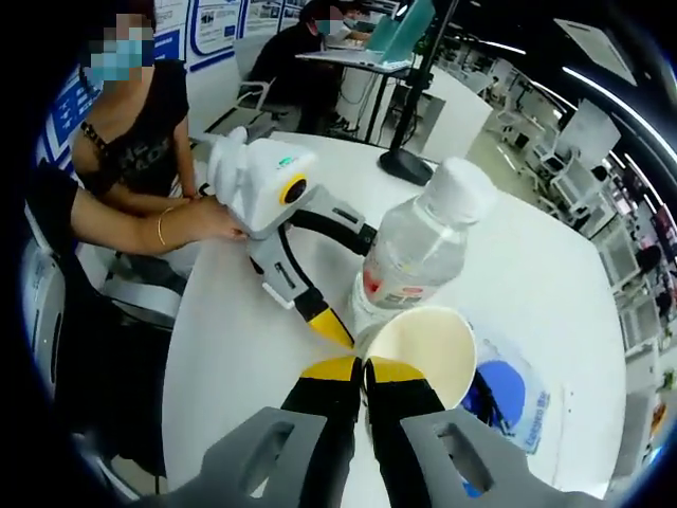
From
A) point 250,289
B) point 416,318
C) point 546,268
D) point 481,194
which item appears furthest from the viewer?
point 546,268

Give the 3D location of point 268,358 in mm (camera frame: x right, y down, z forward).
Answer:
(-88, 97, 188)

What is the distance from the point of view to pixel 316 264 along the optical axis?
252 millimetres

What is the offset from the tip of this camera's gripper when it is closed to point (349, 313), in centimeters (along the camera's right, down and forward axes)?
(-2.2, 0.4, 10.3)

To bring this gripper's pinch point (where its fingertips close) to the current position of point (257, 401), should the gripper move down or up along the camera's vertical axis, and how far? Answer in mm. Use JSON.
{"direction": "down", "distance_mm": 80}

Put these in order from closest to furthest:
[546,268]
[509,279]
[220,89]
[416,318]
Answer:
1. [416,318]
2. [509,279]
3. [546,268]
4. [220,89]

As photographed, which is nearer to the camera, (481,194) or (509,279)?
(481,194)

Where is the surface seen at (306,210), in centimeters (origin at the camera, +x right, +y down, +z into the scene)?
(-4.8, -4.2, 19.4)

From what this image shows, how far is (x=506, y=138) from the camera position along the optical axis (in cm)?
278.0

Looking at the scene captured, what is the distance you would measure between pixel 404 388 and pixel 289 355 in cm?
15.1

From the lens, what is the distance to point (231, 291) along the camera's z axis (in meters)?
0.211

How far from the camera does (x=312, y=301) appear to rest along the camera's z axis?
17.1cm

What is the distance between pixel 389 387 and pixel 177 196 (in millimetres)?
704

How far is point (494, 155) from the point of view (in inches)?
94.30

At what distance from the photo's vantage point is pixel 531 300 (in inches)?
11.85

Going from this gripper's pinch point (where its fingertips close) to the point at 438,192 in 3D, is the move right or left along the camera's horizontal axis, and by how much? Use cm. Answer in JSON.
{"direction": "right", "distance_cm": 2.6}

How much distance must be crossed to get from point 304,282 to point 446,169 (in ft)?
0.422

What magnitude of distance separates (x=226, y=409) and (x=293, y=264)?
6.29 inches

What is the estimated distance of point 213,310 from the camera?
19.5 centimetres

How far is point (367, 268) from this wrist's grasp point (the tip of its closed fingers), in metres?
0.060

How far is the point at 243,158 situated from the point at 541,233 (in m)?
0.604

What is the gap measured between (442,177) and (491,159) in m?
2.955

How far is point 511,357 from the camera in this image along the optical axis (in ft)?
0.785

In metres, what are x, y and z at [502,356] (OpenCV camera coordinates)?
(0.195, 0.134, 0.238)

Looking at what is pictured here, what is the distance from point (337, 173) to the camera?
1.124 ft

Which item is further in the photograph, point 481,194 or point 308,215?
point 308,215

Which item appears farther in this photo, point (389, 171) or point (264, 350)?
point (389, 171)
